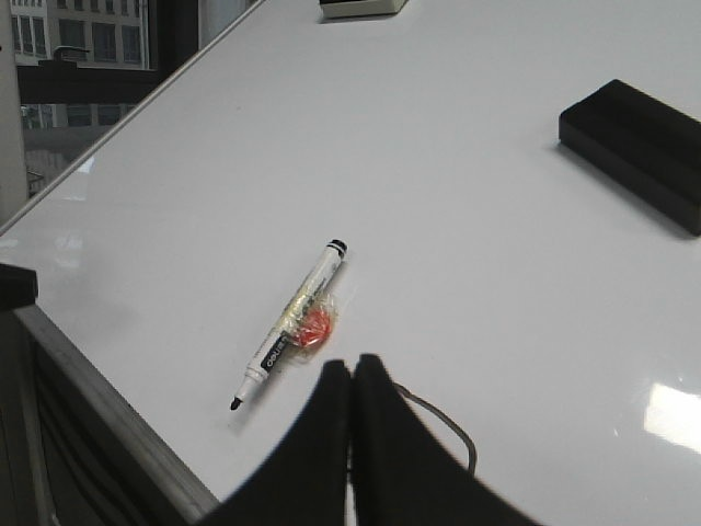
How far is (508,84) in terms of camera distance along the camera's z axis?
18.45 inches

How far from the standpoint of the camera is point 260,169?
1.741ft

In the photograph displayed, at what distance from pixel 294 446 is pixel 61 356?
455 mm

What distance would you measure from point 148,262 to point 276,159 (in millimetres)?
156

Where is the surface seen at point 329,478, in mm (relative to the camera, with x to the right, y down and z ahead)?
(-3, 30, 71)

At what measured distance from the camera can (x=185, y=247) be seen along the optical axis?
0.50 m

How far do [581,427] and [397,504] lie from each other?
24.9cm

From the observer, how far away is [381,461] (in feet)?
0.25

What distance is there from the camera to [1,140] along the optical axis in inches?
26.51

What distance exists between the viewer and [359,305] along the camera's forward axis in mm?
379

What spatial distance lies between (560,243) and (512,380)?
10.0 cm

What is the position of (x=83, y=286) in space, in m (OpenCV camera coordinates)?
(-0.261, 0.034, 0.521)

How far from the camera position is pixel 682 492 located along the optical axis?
0.809ft

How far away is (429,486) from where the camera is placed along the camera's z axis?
0.226 feet

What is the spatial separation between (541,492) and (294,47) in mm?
576

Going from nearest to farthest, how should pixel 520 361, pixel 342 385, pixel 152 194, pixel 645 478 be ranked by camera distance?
pixel 342 385
pixel 645 478
pixel 520 361
pixel 152 194

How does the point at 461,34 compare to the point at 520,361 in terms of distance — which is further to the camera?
the point at 461,34

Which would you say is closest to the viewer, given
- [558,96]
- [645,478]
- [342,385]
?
[342,385]

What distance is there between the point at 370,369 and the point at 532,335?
237 mm

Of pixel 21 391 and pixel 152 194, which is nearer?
pixel 152 194

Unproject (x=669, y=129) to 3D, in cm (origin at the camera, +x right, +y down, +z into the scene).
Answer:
(19.9, -7.7, 34.2)

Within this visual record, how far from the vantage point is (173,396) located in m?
0.39

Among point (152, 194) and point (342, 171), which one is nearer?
point (342, 171)
